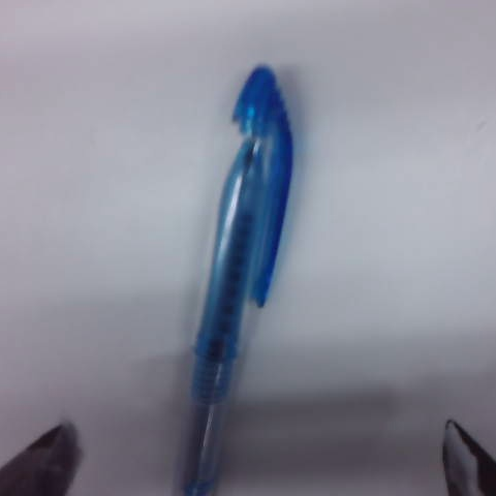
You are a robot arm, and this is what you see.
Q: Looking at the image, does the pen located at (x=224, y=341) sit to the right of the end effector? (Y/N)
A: N
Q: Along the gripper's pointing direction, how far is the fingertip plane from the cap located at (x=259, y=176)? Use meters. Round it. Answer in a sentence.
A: For the fingertips to be even with the cap located at (x=259, y=176), the arm must advance 0.04 m.
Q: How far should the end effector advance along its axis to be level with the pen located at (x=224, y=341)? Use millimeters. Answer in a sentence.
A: The remaining forward travel before the fingers are even with the pen located at (x=224, y=341) is 28 mm.
